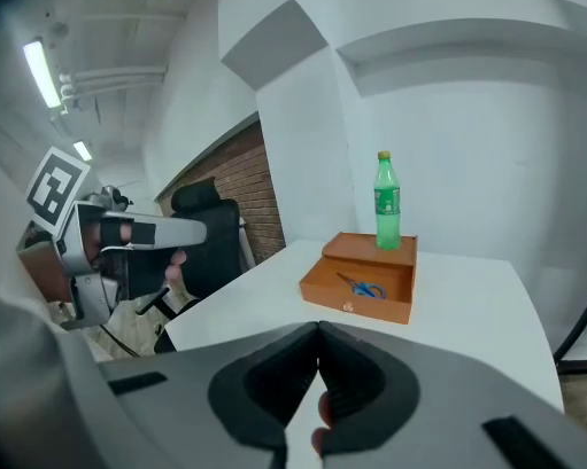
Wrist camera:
Q: Nearer to camera: point (381, 99), or point (325, 331)?
(1) point (381, 99)
(2) point (325, 331)
A: 2
Q: If you measured from the camera, would point (200, 166) or point (157, 223) be closer?
(1) point (200, 166)
(2) point (157, 223)
A: 2
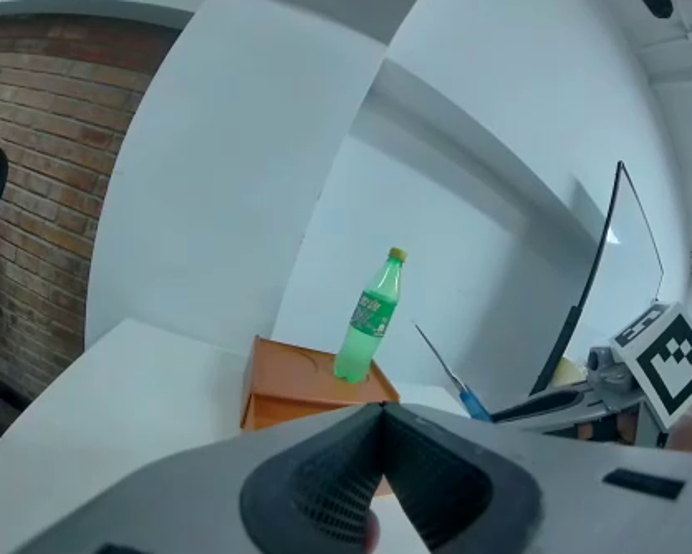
Q: Nearer to camera: point (383, 439), or point (381, 364)?
(1) point (381, 364)
(2) point (383, 439)
A: 2
Q: If you measured from the camera, would point (325, 367) or point (439, 204) be closer?
(1) point (325, 367)
(2) point (439, 204)
A: 1
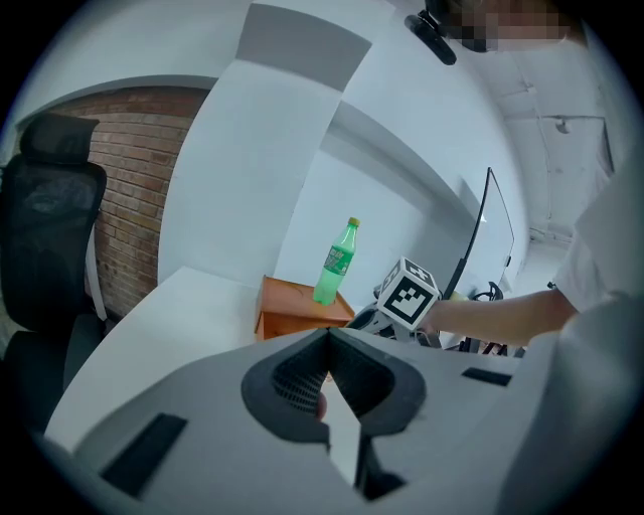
Q: Nearer to camera: point (310, 320), or point (404, 264)?
(1) point (404, 264)
(2) point (310, 320)
A: 1
Q: If you measured from the camera, would point (294, 305) or point (393, 355) be closer?
(1) point (393, 355)
(2) point (294, 305)
A: 1
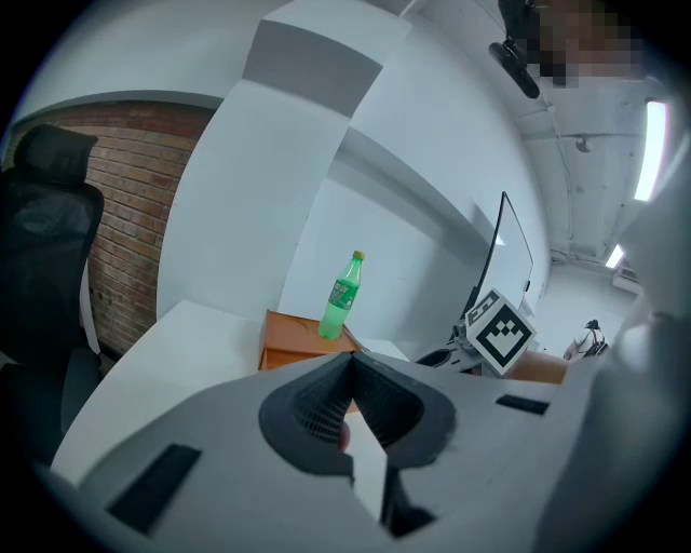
Q: Nearer to camera: point (272, 207), or point (385, 347)?
(1) point (272, 207)
(2) point (385, 347)
A: 1
Q: If you measured from the camera, would point (328, 230) or point (244, 336) be closer?
(1) point (328, 230)
(2) point (244, 336)
A: 2
